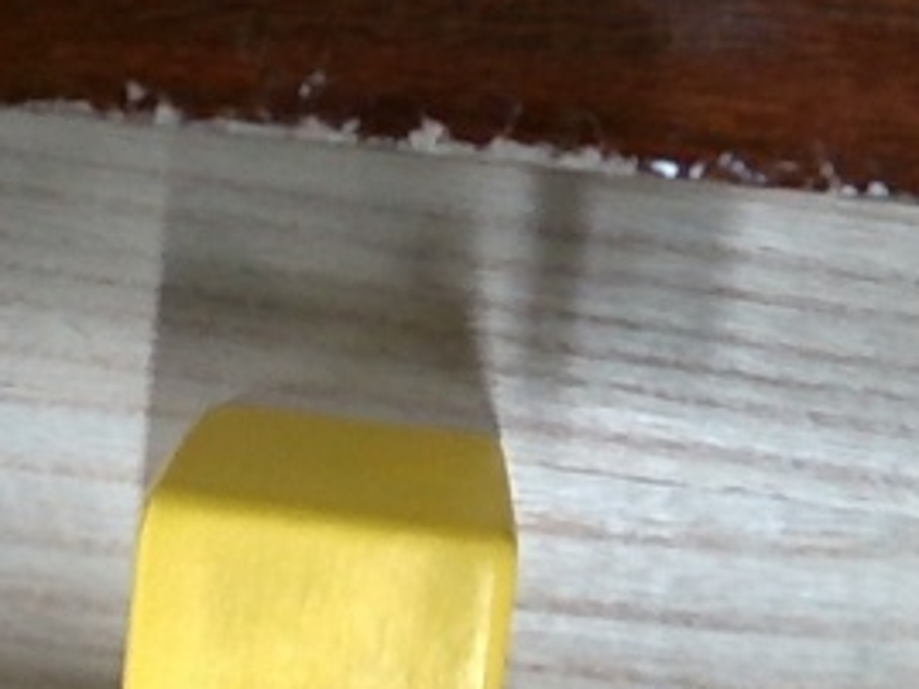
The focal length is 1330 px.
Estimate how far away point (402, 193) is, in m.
0.21
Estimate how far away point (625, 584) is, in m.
0.21
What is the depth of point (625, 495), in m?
0.21
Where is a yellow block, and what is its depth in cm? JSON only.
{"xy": [320, 557], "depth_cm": 16.8}
